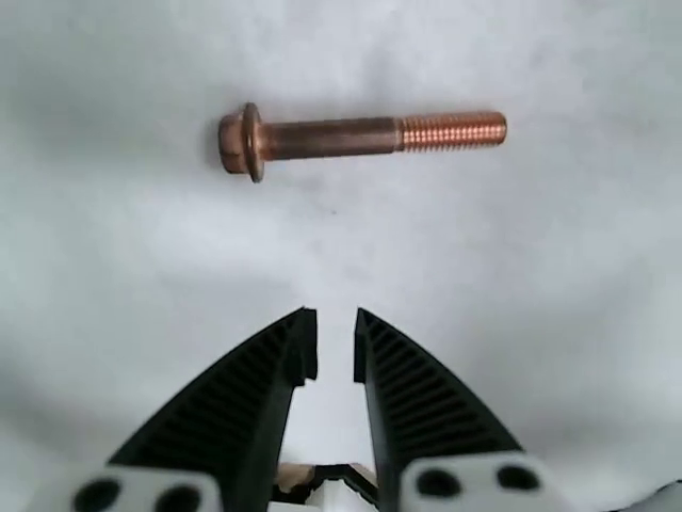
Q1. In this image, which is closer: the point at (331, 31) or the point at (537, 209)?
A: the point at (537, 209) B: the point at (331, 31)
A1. B

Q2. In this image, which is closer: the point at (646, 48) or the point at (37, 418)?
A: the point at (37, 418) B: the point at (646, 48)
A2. B

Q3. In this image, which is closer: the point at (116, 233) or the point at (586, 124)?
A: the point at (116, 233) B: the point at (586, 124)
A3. B

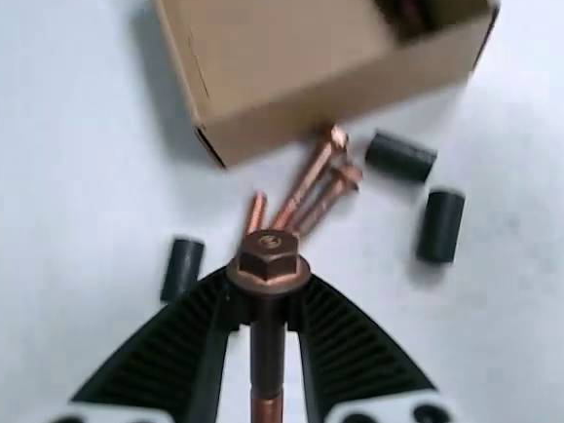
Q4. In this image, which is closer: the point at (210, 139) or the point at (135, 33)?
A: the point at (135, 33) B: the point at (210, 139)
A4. B

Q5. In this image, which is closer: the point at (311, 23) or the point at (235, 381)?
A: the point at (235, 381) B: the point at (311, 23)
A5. A

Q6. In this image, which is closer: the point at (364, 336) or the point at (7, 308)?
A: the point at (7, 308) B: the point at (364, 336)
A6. B

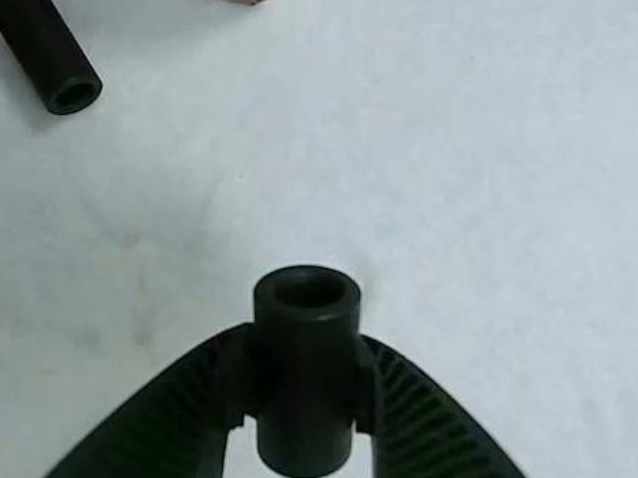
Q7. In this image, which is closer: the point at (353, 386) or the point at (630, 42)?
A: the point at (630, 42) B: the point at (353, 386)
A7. B

